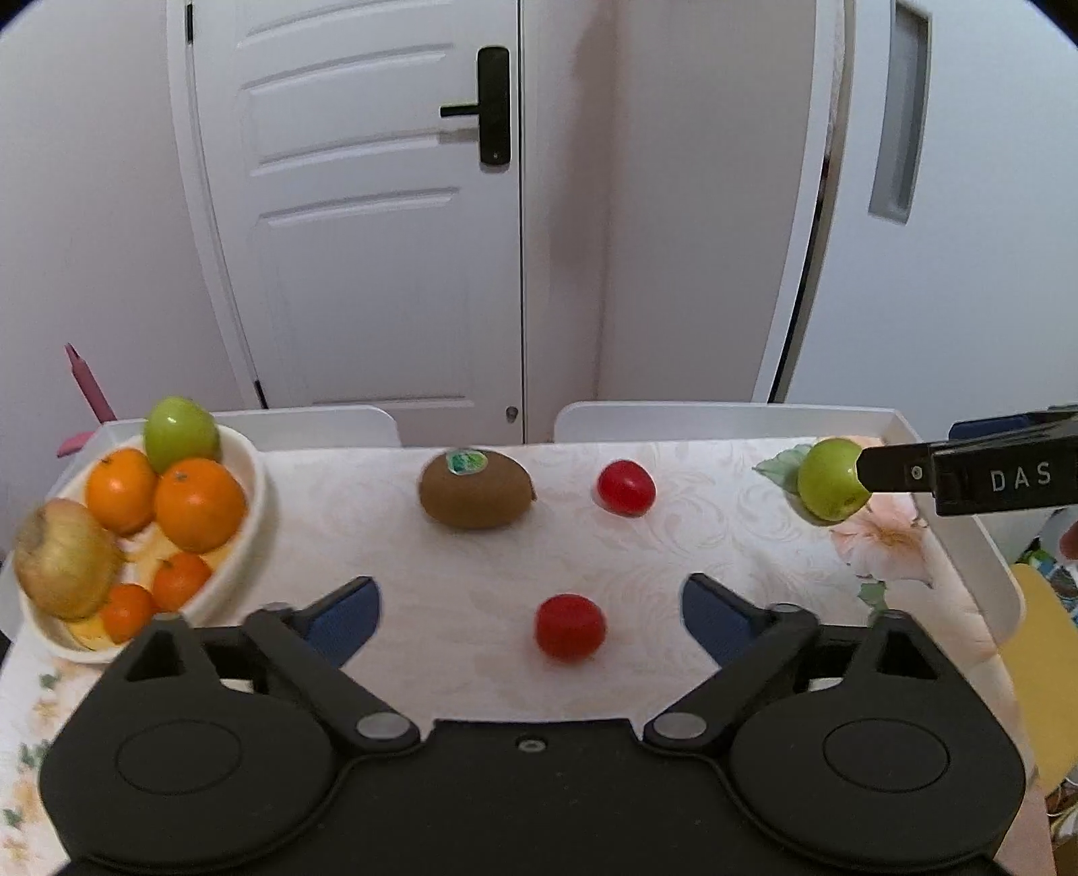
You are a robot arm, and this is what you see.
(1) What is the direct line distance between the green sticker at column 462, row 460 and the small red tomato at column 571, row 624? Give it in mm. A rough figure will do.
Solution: Approximately 108 mm.
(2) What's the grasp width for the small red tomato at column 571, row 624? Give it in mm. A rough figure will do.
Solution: Approximately 31 mm.
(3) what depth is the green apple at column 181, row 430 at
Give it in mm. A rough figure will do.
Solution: Approximately 254 mm.
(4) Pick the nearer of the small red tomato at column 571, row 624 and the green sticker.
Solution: The small red tomato.
